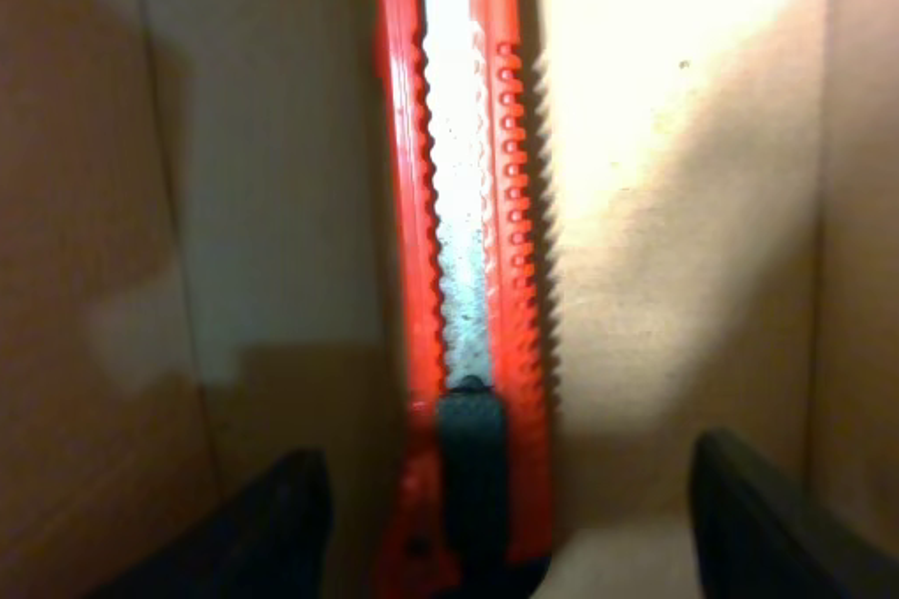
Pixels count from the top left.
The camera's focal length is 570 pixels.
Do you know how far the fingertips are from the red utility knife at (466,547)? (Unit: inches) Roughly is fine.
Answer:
1
